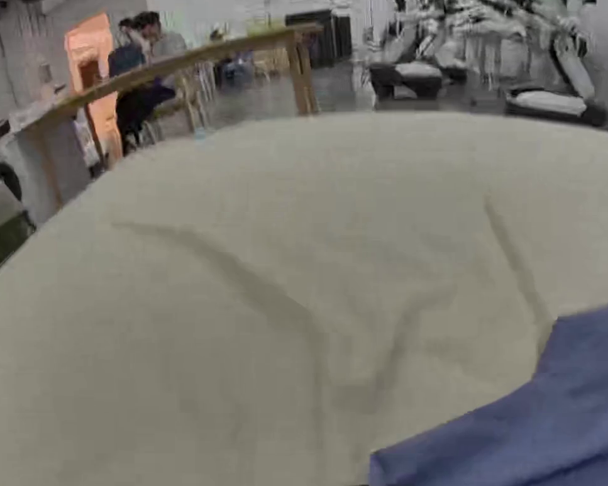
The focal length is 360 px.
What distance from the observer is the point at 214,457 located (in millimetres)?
182

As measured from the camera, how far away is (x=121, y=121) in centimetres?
251.0

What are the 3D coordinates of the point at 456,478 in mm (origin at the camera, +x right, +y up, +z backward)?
(68, -107, -128)

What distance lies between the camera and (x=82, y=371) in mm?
268

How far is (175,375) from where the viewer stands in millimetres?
243

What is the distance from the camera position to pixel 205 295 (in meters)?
0.320

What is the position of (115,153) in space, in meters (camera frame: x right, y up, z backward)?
(-1.428, 0.738, -2.502)

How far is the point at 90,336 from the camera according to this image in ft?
1.009

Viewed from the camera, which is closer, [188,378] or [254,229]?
[188,378]

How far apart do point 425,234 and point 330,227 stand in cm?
10.1

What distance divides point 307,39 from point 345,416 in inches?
65.54

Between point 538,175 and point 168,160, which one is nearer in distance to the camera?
point 538,175

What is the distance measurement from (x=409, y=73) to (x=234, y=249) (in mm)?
3443

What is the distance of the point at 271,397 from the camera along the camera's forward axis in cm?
21.2

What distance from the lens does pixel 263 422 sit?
0.645 feet

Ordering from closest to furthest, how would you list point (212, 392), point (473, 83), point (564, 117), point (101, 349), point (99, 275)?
point (212, 392) < point (101, 349) < point (99, 275) < point (564, 117) < point (473, 83)

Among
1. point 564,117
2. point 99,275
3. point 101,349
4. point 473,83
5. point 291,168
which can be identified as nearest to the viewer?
point 101,349

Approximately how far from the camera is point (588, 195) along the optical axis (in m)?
0.407

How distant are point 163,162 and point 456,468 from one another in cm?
86.6

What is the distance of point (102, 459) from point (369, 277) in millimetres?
253

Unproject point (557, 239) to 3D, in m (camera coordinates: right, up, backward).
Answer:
(0.264, 0.018, -0.317)

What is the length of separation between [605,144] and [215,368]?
0.950 meters

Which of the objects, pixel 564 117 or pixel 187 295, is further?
pixel 564 117
